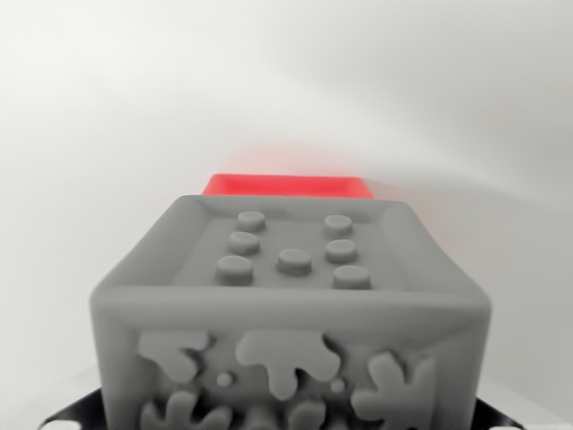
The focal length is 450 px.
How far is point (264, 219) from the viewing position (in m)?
0.098

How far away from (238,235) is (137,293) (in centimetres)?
2.5

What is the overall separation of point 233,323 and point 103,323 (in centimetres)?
1.9

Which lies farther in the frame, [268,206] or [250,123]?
[250,123]

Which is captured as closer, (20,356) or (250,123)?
(250,123)

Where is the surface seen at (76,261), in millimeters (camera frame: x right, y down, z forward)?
(-82, 17, 172)

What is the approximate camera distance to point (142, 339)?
0.068m

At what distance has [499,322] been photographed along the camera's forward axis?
17.9 centimetres

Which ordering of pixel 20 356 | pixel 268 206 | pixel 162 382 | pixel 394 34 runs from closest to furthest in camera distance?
pixel 162 382 < pixel 268 206 < pixel 394 34 < pixel 20 356

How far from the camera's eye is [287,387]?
0.071 m

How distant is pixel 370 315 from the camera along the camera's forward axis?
68mm

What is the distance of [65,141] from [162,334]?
0.118 meters

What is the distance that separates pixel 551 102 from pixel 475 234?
2.03 inches

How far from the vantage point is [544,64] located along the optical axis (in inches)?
6.02

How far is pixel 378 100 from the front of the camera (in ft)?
0.512

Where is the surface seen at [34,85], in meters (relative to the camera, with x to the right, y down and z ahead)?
(-0.087, -0.044, 0.155)

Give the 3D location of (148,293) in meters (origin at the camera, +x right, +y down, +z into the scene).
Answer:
(-0.022, 0.011, 0.068)

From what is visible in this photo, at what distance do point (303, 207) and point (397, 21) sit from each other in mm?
82

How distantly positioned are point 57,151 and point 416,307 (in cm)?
14.2

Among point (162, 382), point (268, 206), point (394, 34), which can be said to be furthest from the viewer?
point (394, 34)

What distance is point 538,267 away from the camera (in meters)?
0.173

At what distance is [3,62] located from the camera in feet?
0.501
